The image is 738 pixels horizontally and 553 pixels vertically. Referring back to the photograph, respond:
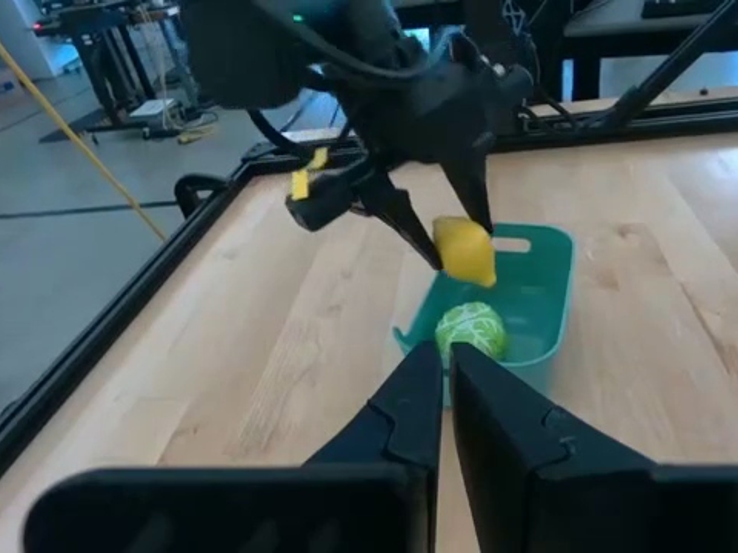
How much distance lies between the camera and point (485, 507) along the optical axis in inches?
3.08

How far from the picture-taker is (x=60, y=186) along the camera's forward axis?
11.275ft

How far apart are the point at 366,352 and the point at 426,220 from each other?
20.4 centimetres

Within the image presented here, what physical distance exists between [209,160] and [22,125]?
303.2cm

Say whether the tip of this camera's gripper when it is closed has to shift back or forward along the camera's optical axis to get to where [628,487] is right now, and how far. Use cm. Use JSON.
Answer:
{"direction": "back", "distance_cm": 7.1}

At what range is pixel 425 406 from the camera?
7.4cm

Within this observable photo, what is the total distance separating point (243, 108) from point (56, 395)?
0.972 feet

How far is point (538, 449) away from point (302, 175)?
0.886ft

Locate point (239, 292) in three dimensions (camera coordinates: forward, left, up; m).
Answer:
(0.491, 0.125, -0.016)

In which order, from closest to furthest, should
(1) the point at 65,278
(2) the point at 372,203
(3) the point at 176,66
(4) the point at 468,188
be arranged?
(2) the point at 372,203 < (4) the point at 468,188 < (1) the point at 65,278 < (3) the point at 176,66

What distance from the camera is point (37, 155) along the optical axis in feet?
13.704

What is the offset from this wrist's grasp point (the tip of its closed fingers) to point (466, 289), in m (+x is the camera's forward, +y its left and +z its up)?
(0.303, -0.064, 0.009)

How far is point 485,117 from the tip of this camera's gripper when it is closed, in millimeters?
213

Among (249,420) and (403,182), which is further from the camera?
(403,182)

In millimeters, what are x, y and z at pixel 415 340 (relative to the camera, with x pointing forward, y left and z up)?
(350, -34, -45)

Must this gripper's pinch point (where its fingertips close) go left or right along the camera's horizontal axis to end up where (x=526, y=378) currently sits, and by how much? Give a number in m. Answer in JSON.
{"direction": "right", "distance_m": 0.073}

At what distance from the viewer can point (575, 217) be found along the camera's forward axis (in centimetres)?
49.3

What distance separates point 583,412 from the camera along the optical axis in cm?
30.4

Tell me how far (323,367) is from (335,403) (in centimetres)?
3.9

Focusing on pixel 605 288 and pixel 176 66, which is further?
pixel 176 66

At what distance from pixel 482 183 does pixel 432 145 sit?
0.059 m

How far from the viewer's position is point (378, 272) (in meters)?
0.477

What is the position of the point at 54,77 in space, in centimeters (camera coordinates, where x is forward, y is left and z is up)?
(546.1, 330.8, 210.1)

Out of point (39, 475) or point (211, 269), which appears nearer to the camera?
point (39, 475)

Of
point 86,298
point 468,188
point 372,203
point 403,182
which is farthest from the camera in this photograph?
point 86,298

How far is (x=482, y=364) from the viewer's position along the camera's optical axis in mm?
91

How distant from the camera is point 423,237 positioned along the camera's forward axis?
0.342 m
